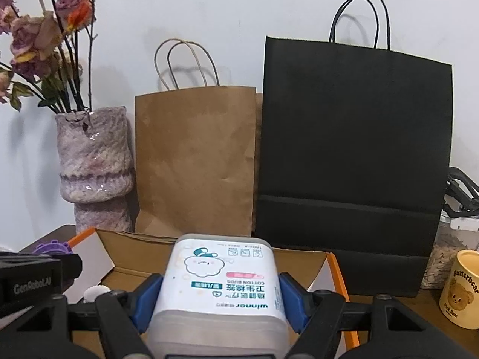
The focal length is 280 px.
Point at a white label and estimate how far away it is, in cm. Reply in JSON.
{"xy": [210, 276], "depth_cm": 12.4}
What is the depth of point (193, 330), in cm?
9.9
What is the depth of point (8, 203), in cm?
65.5
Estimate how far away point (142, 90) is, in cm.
45.0
